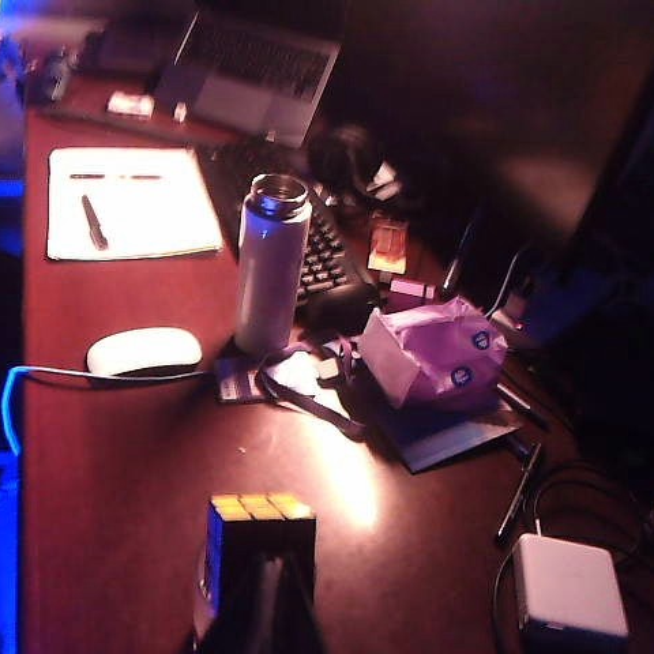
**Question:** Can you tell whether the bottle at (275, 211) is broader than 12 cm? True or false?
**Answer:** false

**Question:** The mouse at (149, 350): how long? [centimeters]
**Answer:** 11.5 cm

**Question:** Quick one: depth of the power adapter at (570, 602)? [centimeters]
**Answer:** 48.7 cm

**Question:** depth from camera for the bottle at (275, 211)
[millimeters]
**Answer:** 587 mm

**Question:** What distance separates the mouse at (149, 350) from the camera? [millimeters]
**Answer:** 657 mm

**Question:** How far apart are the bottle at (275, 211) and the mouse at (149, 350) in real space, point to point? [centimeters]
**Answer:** 20.7 cm

